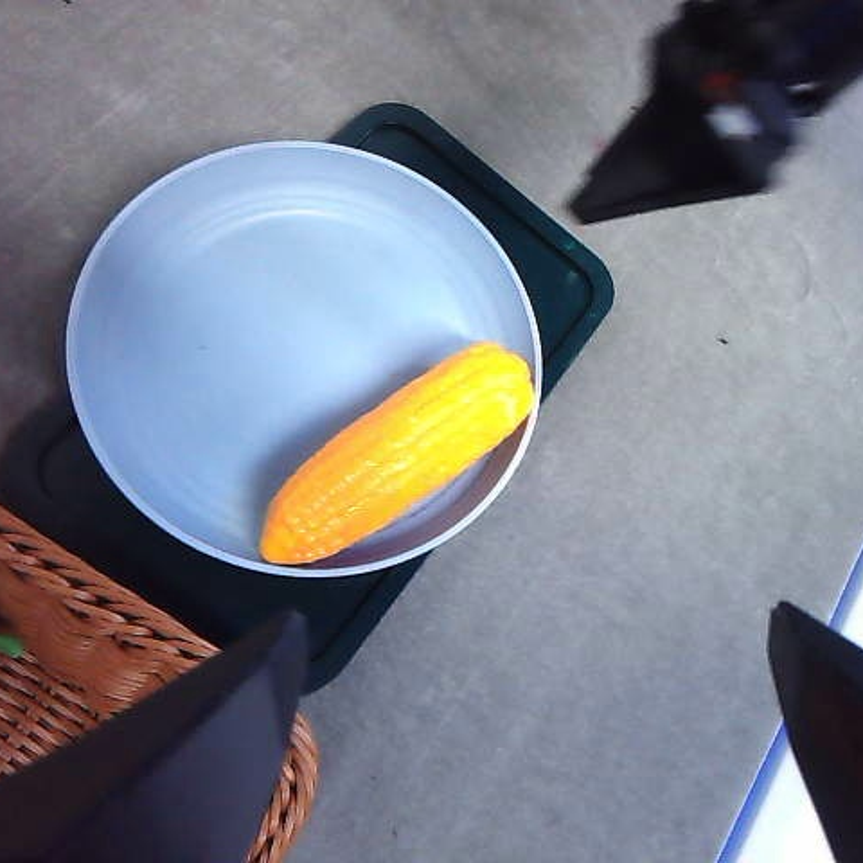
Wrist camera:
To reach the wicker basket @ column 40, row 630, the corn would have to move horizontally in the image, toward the left.
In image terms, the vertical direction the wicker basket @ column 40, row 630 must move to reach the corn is up.
